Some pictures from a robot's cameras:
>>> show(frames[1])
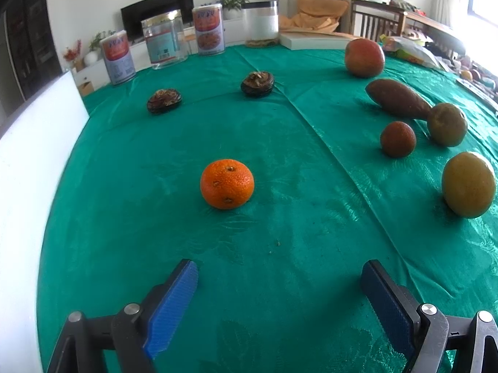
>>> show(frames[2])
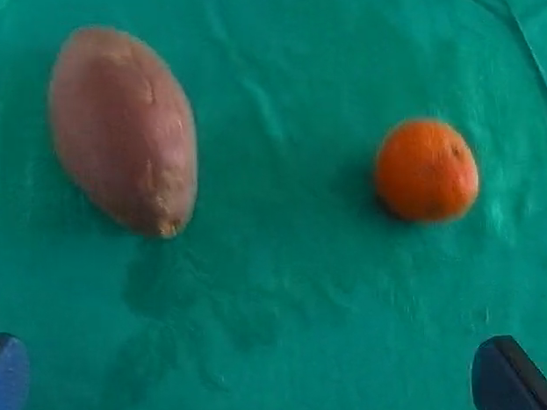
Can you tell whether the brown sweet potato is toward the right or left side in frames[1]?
right

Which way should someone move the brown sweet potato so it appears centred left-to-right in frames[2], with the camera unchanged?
right

